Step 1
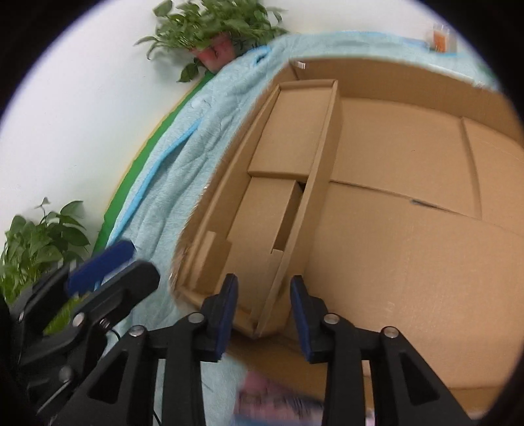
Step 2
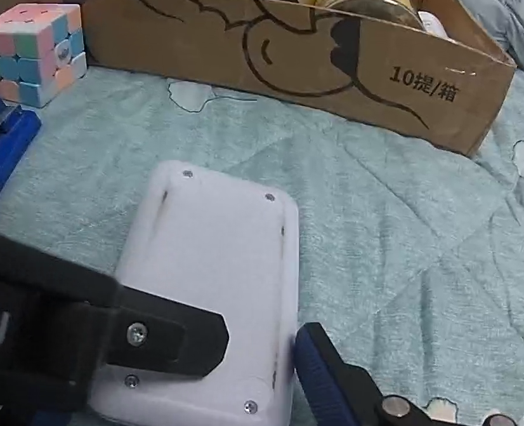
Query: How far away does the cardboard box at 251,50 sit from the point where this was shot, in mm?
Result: Roughly 223 mm
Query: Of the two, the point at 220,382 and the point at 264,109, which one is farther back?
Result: The point at 264,109
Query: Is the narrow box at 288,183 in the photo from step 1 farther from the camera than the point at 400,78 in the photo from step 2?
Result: No
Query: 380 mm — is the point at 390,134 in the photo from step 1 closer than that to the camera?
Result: Yes
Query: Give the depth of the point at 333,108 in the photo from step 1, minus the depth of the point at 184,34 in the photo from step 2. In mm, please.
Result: -56 mm
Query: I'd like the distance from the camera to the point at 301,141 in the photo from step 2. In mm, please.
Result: Roughly 217 mm
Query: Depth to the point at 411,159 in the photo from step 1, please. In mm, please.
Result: Roughly 171 mm
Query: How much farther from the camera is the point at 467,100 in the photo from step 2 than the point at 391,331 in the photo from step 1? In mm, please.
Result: 149 mm
